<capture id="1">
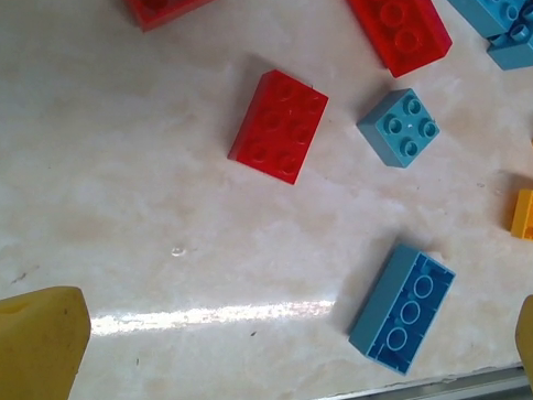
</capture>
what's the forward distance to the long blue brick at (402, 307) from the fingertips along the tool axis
10.7 cm
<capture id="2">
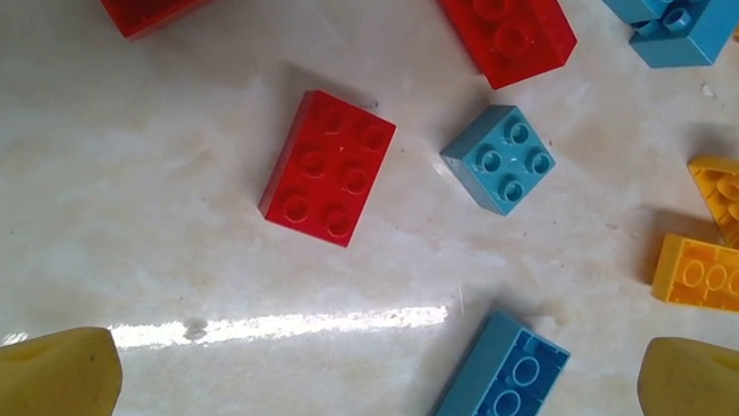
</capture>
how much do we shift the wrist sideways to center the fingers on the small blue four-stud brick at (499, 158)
4.5 cm to the right
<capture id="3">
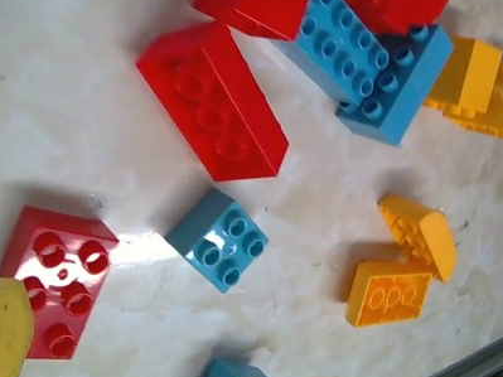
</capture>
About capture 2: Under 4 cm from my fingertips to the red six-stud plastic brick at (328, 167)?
No
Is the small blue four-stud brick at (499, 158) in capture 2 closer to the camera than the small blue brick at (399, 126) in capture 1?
Yes
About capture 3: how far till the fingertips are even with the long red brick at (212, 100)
10.2 cm
